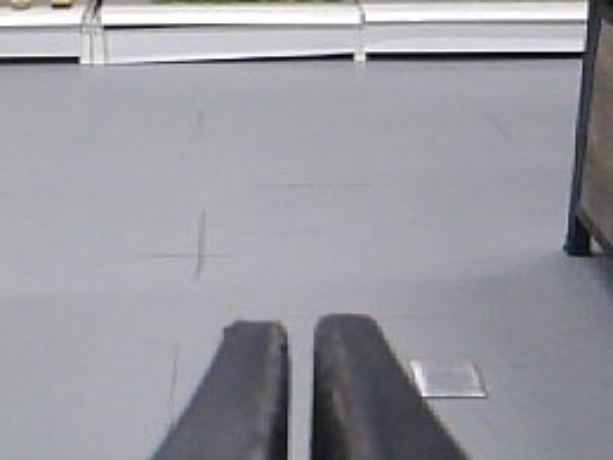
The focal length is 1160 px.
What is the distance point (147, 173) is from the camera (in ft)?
9.688

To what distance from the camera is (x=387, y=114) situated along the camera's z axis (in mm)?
3411

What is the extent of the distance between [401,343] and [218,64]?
1978mm

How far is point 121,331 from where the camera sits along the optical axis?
2.185 meters

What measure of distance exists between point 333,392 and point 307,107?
3.396 metres

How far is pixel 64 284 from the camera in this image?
2370mm

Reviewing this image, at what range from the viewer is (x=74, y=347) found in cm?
212.8

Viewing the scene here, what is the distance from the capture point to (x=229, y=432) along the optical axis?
9.4 cm

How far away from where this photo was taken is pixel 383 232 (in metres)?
2.619

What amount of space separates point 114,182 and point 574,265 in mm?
1131

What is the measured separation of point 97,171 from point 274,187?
466 mm

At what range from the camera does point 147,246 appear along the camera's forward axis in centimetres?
254.4

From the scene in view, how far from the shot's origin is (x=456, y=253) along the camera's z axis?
2.514 m

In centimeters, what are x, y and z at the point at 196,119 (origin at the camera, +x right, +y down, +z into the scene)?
(-32.0, -32.0, 335.5)

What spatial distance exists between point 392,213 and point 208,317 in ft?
2.131

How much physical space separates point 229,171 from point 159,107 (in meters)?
0.595

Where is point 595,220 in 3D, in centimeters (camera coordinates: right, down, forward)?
(57.2, -2.0, 234.1)

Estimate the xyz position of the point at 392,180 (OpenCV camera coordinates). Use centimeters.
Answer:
(21.2, -12.4, 291.1)
